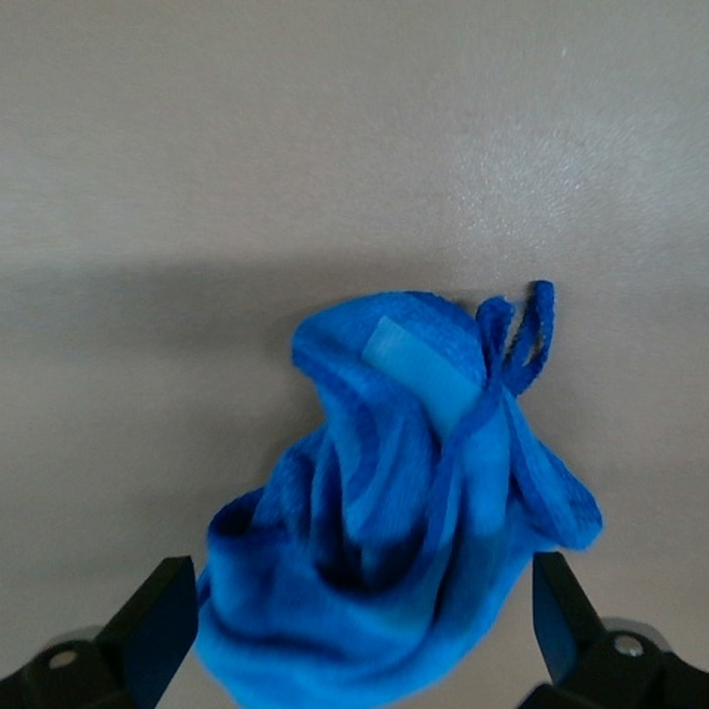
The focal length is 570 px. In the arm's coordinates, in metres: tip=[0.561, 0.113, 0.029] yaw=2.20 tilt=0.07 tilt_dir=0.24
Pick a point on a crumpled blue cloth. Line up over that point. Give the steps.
Crumpled blue cloth: at (399, 517)
Going straight down, the gripper lands at: (364, 564)
Gap right in the image ≈ 0.011 m
Gap up in the image ≈ 0.020 m
Image right, in the arm's axes = (cos(yaw), sin(yaw)) = (cos(2.20), sin(2.20)) = (-0.589, 0.808)
Image up, in the arm's axes = (-sin(yaw), cos(yaw)) = (-0.808, -0.589)
Move = gap right × image right + gap up × image up = 0.011 × (-0.589, 0.808) + 0.020 × (-0.808, -0.589) = (-0.023, -0.003) m
New position = tip + move = (0.561, 0.113) + (-0.023, -0.003) = (0.538, 0.110) m
Distance to move = √((-0.023)² + (-0.003)²) = 0.023 m
Lined up to begin with (within 0.02 m)? 0.023 ≥ 0.02, so no
